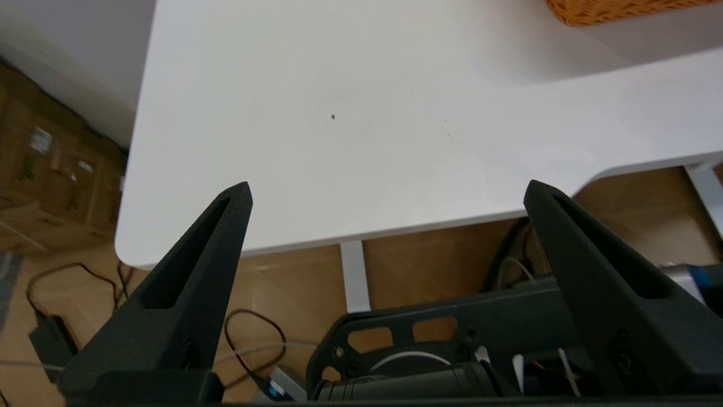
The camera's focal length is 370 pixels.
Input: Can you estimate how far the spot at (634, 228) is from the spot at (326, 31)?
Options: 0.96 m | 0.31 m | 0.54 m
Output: 0.96 m
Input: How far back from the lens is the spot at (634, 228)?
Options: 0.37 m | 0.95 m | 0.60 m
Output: 0.95 m
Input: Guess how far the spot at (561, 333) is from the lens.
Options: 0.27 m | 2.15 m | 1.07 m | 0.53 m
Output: 0.27 m
